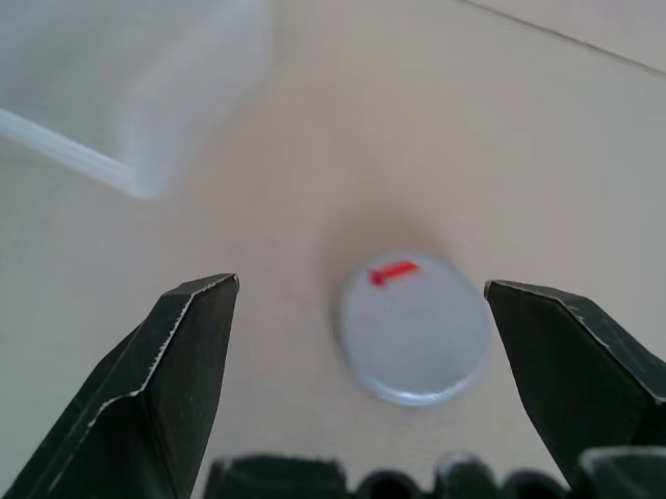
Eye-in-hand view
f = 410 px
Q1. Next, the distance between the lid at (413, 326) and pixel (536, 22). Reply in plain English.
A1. Around 25.2 cm.

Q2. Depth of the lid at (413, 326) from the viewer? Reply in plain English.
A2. 14.9 cm, roughly.

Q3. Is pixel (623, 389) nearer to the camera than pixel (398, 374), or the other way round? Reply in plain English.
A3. It looks like pixel (623, 389) is nearer.

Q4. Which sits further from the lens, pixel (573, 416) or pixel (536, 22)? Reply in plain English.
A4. Pixel (536, 22), by depth.

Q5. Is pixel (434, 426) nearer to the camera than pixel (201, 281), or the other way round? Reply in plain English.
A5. Pixel (201, 281), I think.

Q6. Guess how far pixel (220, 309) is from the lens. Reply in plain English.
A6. I'd say 8.9 cm.

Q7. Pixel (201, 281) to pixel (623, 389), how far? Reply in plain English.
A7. Around 8.2 cm.

